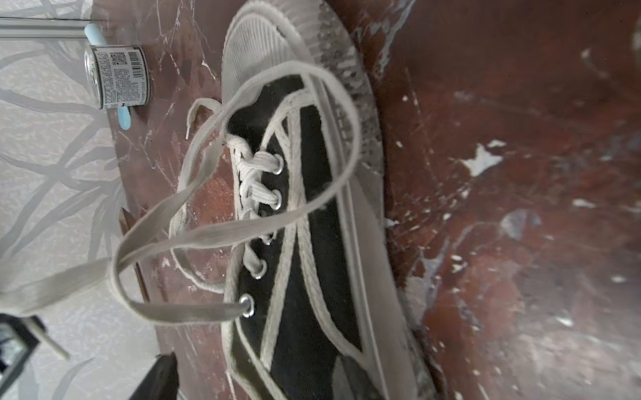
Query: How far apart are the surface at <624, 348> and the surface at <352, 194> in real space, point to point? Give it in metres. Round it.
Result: 0.09 metres.
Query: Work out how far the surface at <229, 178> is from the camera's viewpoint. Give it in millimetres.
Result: 285 millimetres.
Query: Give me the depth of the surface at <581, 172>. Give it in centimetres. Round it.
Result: 12 centimetres.
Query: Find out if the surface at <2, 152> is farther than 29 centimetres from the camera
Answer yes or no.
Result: Yes.
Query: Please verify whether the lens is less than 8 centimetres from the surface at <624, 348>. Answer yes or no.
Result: No.
